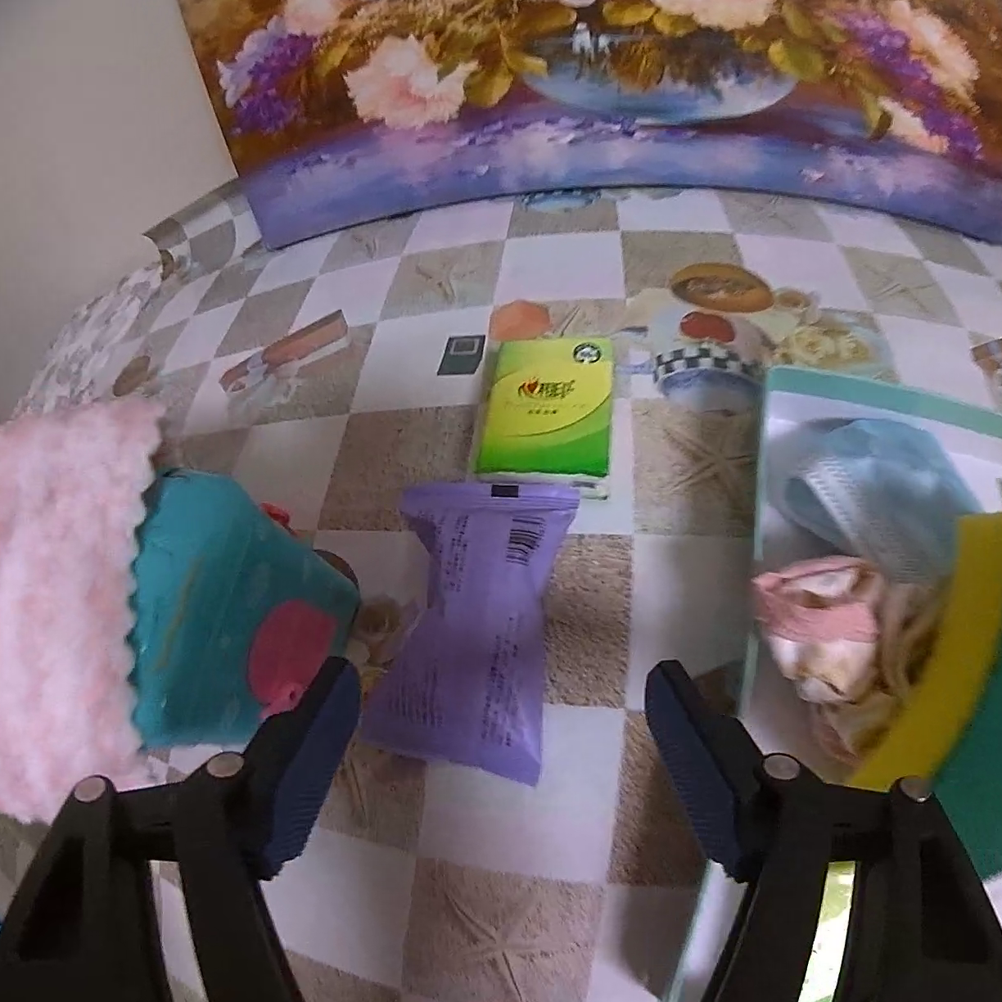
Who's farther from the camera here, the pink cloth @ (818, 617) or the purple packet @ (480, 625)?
the purple packet

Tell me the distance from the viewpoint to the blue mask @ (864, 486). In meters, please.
0.128 meters

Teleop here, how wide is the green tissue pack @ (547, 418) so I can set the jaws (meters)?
0.048 meters

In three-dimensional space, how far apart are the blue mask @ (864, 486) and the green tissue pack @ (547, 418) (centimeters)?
11.3 centimeters

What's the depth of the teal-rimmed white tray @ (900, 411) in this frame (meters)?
0.148 meters

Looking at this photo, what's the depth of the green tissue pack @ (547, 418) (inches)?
7.0 inches

